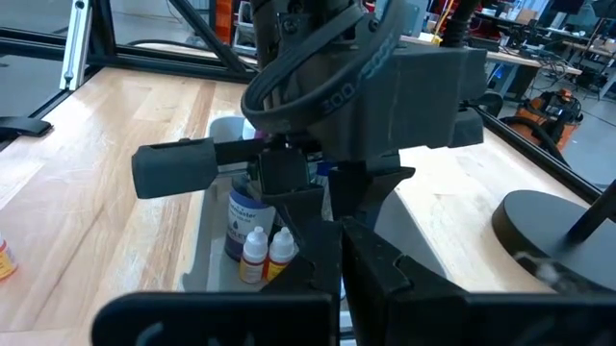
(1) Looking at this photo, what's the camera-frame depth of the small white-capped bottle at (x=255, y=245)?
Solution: 21.2 centimeters.
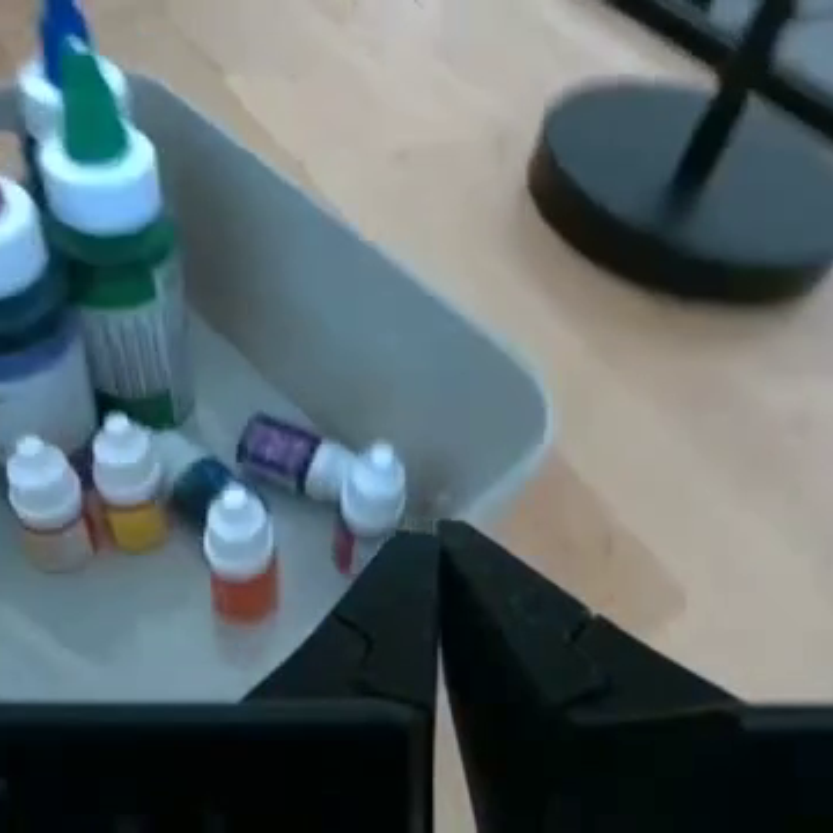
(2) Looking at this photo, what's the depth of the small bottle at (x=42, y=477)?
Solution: 18.8 centimeters.
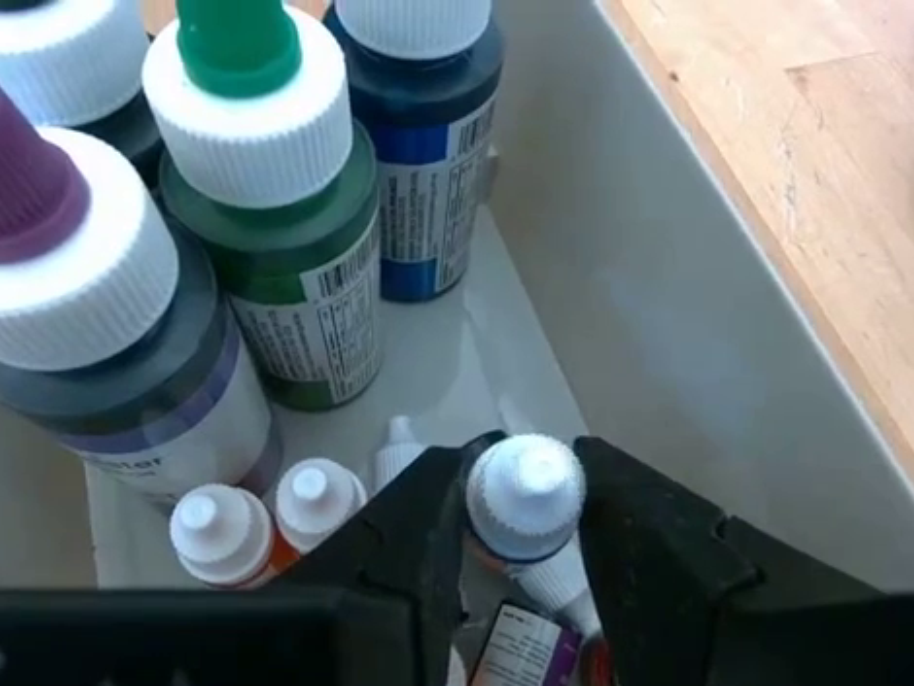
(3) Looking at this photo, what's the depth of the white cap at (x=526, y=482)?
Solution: 8.6 centimeters.
